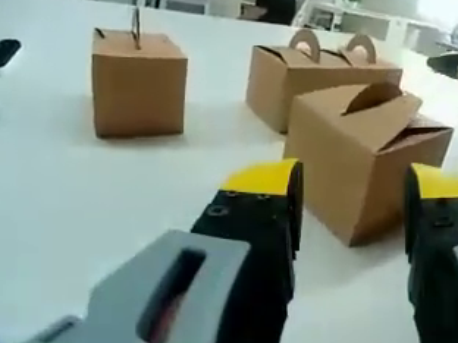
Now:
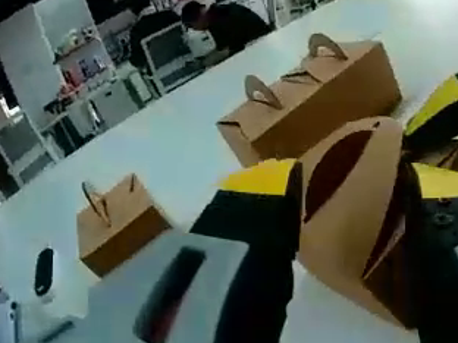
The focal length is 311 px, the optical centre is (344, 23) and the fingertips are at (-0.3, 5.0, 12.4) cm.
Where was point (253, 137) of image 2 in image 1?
[290, 65]
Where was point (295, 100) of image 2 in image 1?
[329, 64]
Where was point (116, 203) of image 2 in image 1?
[149, 40]
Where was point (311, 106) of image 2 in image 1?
[341, 73]
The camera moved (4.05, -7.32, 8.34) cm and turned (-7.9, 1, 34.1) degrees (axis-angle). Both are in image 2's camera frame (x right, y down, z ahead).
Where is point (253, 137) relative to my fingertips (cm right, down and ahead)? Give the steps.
Match in image 1: (290, 65)
Lens distortion: too large to triangulate
Depth ≈ 25.7 cm
Right of the camera ≈ -8.2 cm
Down from the camera ≈ 10.1 cm
From the fingertips = (right, down, depth) − fingertips = (-8.2, 10.1, 25.7) − (-0.3, 5.0, 12.4) = (-7.9, 5.1, 13.3) cm
Between the fingers? no
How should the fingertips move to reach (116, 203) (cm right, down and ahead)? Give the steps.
Match in image 1: (149, 40)
Lens distortion: too large to triangulate
Depth ≈ 19.4 cm
Right of the camera ≈ -21.4 cm
Down from the camera ≈ 16.8 cm
From the fingertips = (right, down, depth) − fingertips = (-21.4, 16.8, 19.4) − (-0.3, 5.0, 12.4) = (-21.1, 11.8, 7.0) cm
Between the fingers? no
